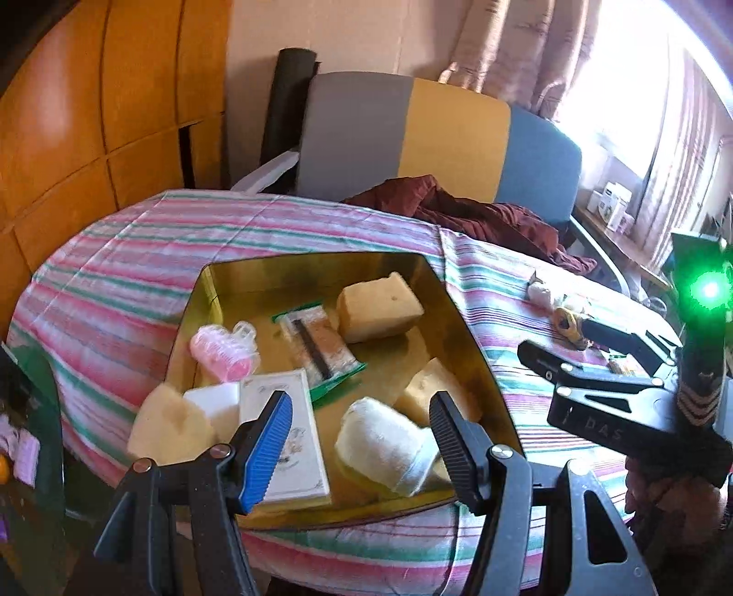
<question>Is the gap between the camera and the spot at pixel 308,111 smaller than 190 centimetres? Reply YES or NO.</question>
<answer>YES</answer>
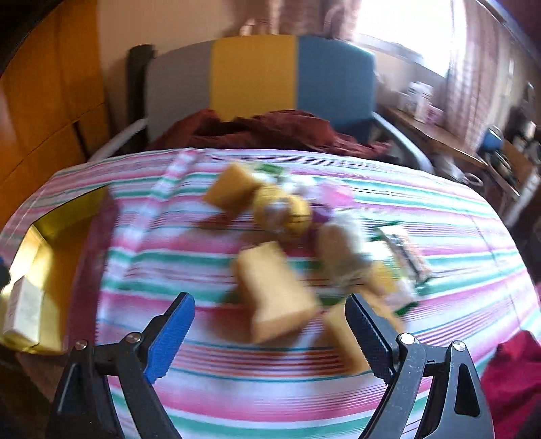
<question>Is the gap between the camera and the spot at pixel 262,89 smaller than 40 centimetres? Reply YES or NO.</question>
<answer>NO</answer>
